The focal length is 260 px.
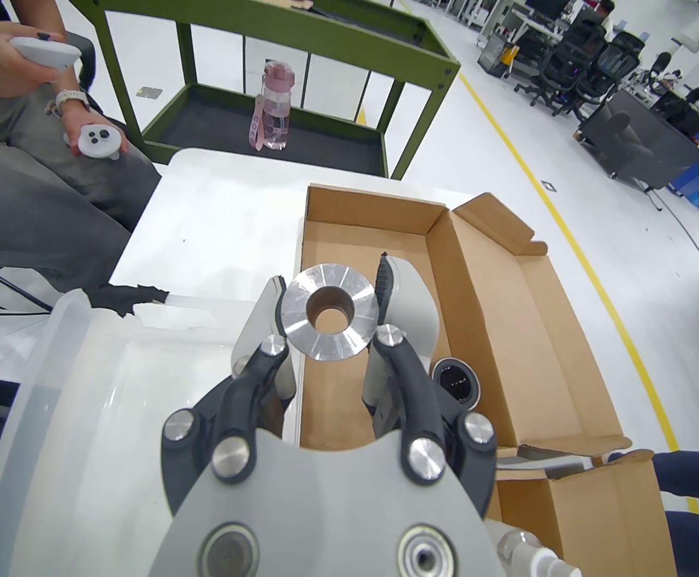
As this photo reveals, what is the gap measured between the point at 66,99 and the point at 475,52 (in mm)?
5120

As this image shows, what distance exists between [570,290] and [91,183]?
1969mm

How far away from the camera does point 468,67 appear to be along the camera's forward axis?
3148mm

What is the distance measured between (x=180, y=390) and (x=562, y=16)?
512.1 cm

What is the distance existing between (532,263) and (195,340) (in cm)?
55.4

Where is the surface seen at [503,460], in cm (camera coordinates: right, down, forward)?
(14.8, 16.8, 22.7)

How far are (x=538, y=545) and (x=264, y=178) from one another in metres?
0.524

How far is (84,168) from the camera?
0.448 meters

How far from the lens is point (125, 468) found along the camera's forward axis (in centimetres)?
22.1

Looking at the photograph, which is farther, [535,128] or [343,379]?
[535,128]

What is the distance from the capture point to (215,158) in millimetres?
442

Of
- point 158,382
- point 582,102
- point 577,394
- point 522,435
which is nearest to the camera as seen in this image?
point 522,435

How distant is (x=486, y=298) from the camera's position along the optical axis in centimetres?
32.2

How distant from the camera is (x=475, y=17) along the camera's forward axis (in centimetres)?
407.1

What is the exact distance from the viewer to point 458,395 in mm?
258

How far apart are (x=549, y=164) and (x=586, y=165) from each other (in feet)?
2.008

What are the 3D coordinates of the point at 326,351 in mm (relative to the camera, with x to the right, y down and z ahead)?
(-6, 30, 106)

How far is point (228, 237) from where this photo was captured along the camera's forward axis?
37.0cm

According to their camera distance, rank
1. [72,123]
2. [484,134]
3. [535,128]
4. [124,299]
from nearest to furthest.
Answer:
[124,299] → [72,123] → [484,134] → [535,128]

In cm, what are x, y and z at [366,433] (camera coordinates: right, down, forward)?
(2.6, 16.5, 27.5)

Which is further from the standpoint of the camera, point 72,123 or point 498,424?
point 72,123

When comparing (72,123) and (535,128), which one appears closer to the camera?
(72,123)

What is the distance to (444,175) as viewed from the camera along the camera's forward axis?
1678 millimetres
